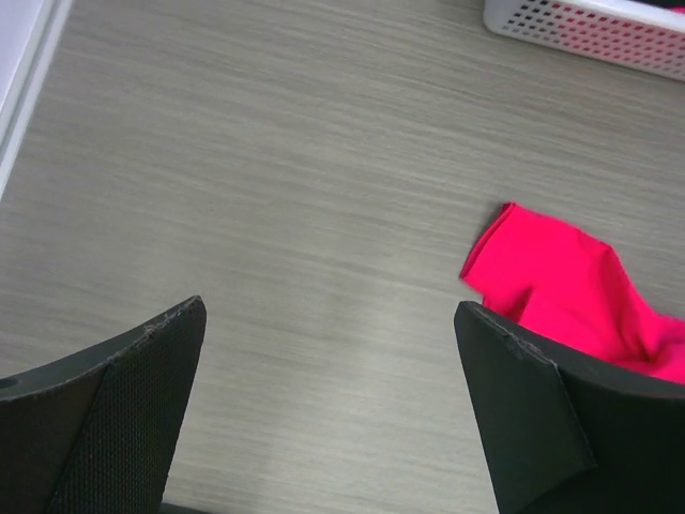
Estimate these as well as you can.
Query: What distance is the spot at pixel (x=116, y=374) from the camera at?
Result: 8.9 centimetres
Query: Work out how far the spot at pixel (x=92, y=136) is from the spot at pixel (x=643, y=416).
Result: 43.6 centimetres
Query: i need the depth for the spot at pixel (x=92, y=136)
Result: 37.5 centimetres
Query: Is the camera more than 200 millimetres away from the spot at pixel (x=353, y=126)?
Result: Yes
